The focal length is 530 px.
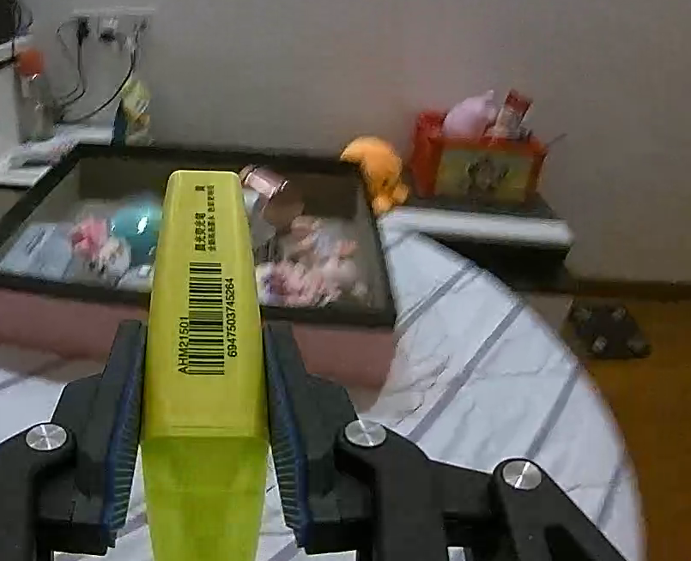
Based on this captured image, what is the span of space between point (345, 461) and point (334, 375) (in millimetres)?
237

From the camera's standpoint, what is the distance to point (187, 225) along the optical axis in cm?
12.4

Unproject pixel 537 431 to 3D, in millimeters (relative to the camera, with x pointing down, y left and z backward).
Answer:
(94, -123, -306)

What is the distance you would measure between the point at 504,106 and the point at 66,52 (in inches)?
48.68

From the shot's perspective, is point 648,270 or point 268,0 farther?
point 648,270

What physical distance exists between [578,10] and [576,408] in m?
1.34

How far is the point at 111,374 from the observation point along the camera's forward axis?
90mm

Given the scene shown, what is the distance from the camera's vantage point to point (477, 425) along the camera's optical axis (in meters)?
0.31

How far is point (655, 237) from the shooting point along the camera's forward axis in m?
1.68

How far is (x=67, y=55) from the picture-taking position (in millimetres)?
1227

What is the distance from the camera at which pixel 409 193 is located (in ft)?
4.26

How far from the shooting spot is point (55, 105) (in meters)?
1.29

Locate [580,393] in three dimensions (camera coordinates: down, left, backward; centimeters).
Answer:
(8.1, -16.7, -33.9)

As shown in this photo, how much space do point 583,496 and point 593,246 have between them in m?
1.60

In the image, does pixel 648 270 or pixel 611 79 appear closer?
pixel 611 79

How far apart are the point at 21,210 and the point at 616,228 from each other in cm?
176.6

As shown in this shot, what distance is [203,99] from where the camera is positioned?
1344 millimetres

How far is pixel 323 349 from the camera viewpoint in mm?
306

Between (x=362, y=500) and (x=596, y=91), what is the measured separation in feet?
5.33

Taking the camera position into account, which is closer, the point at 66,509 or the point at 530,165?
the point at 66,509

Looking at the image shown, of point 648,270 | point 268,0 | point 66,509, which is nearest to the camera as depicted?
point 66,509

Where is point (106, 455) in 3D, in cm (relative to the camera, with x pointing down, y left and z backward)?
(2.8, 3.4, -7.2)

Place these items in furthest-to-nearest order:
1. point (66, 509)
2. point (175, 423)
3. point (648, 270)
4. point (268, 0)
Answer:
point (648, 270), point (268, 0), point (175, 423), point (66, 509)
